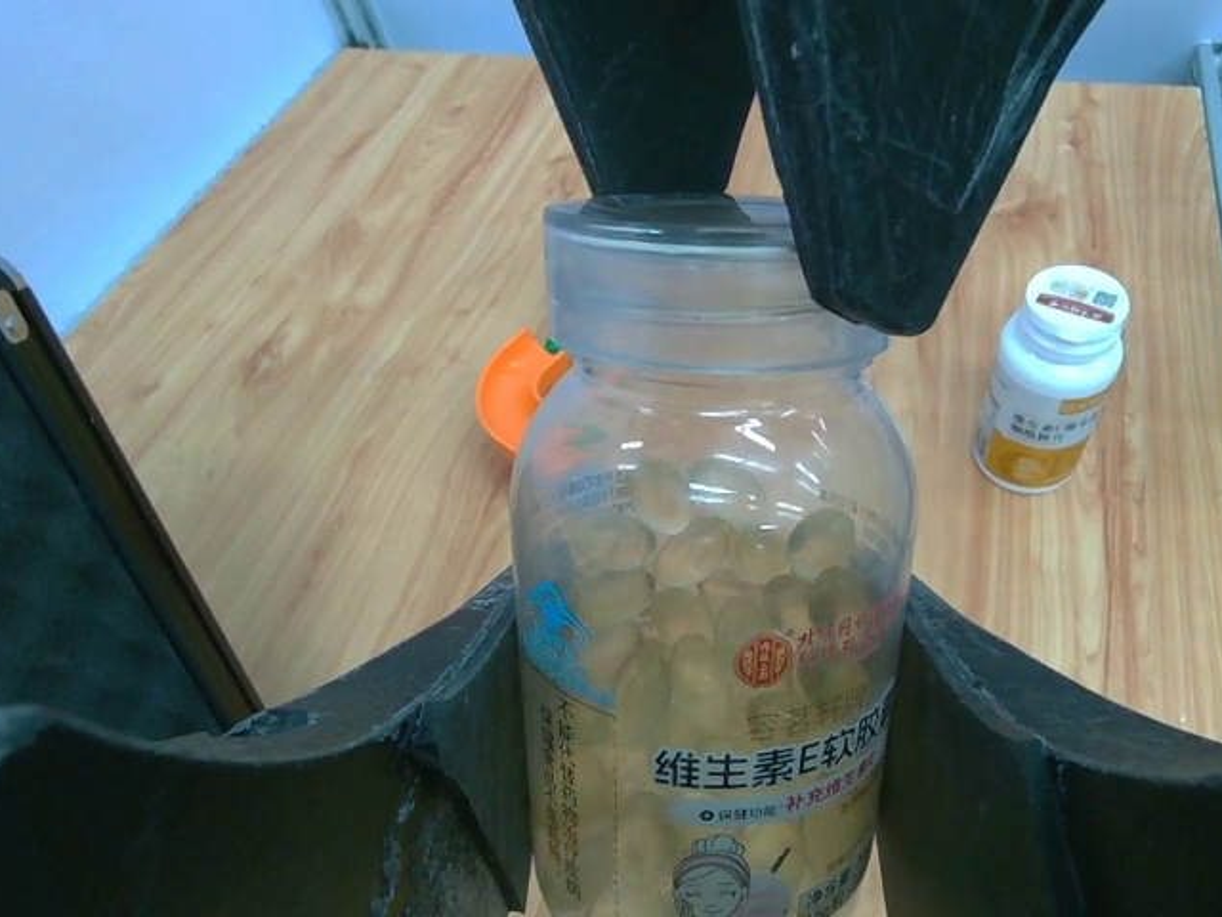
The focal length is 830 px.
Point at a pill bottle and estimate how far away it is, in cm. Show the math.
Pixel: (1060, 352)
Opposite edges: (999, 356), (1103, 400)
Span in the image = sqrt((1103 - 999)**2 + (400 - 356)**2) = 113 px
Actual span ~ 4.6 cm
Distance from the camera = focal length * actual span / span in the image = 830 * 4.6 / 113 = 33.8 cm
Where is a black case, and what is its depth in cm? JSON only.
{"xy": [54, 619], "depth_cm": 27.5}
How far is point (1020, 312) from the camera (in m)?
0.340
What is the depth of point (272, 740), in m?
0.064
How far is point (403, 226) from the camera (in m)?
0.571
